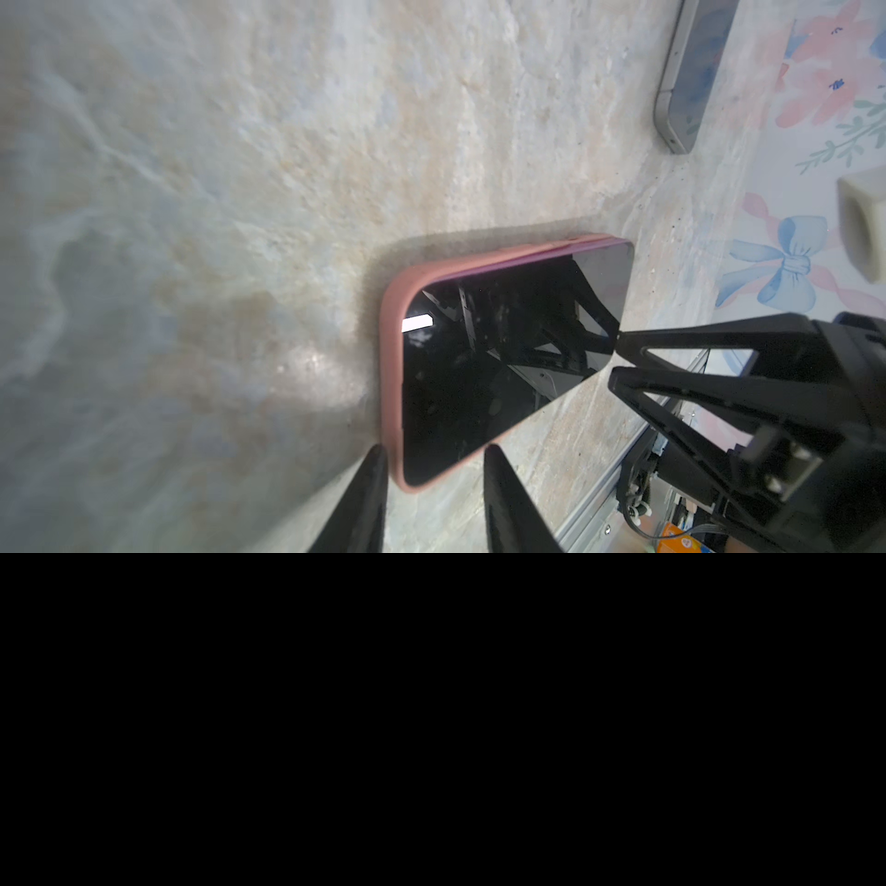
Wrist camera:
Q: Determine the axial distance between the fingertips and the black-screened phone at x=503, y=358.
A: 1.1 inches
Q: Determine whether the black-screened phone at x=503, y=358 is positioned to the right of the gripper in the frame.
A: yes
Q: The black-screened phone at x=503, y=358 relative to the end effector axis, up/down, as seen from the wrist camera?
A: 0.5 inches up
